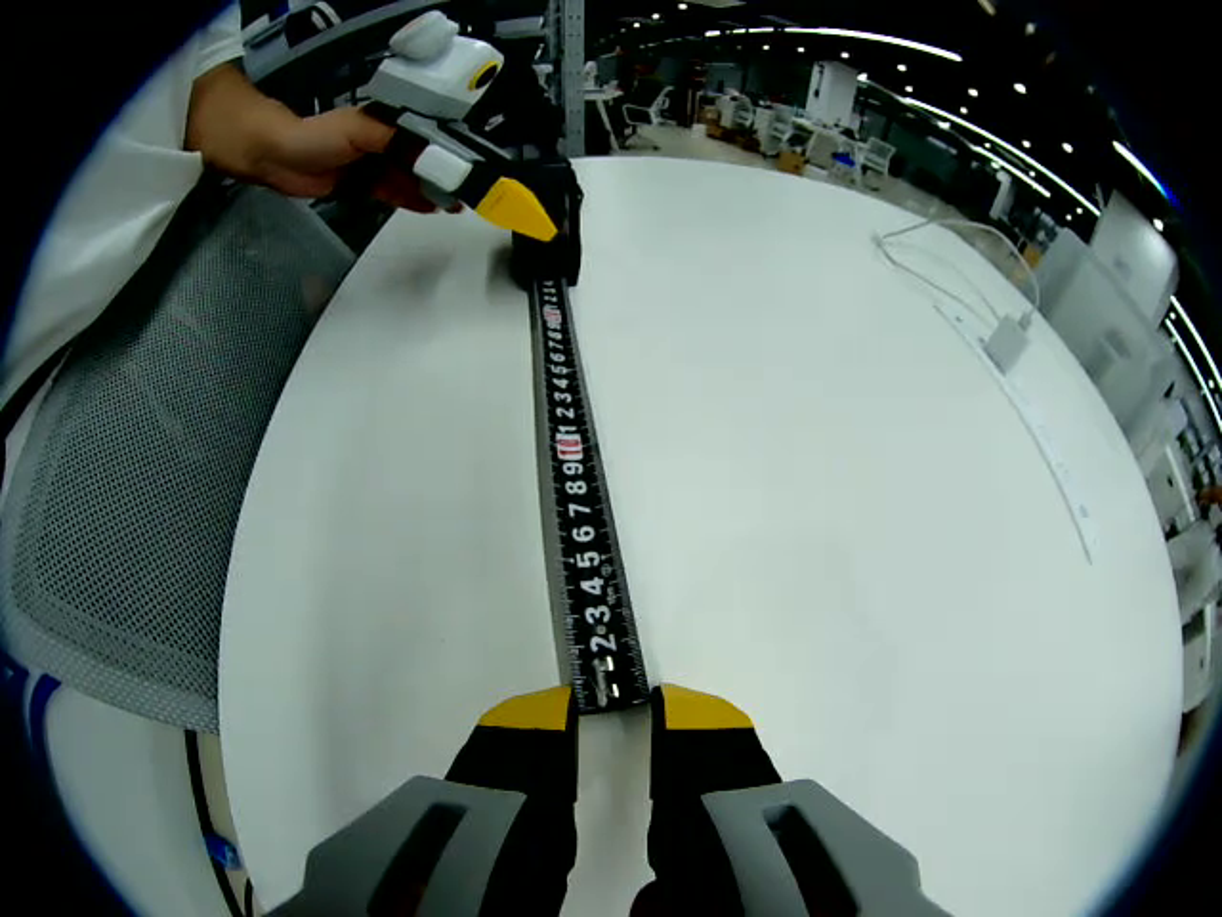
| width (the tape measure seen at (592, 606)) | 0.024m |
